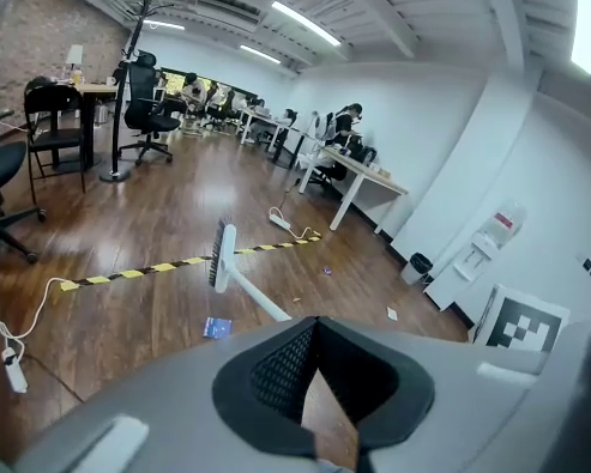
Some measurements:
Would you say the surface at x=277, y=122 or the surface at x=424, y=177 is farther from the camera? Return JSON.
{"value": "surface at x=277, y=122"}
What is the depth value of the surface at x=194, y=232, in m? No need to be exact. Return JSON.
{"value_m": 1.2}
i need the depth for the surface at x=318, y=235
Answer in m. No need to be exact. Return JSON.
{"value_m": 1.8}
